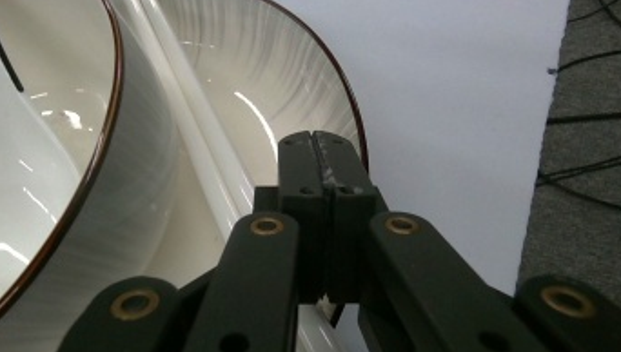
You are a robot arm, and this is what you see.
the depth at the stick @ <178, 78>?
14.8 centimeters

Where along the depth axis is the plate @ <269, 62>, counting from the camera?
15.0 centimeters

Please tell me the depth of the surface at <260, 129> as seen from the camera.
15.0 centimeters

